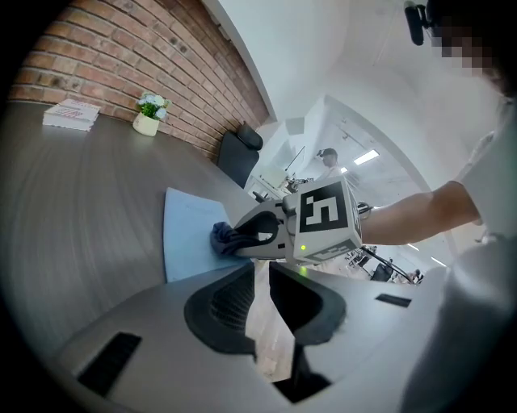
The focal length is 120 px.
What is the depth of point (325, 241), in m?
0.102
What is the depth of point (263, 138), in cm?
125.4
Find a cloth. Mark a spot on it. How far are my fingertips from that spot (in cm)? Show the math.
Where the fingertips would meet: at (268, 260), depth: about 11.0 cm
Cloth: at (224, 239), depth: about 19.6 cm
Forward = object depth - fingertip depth = 19.6 - 11.0 = 8.6 cm
Right of the fingertips: about -6.7 cm
Down from the fingertips: about 0.6 cm
Total distance = sqrt(forward^2 + right^2 + down^2) = sqrt(8.6^2 + (-6.7)^2 + 0.6^2) = 10.9 cm
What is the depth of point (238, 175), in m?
1.157
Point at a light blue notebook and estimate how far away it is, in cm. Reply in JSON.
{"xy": [191, 217], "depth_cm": 22.2}
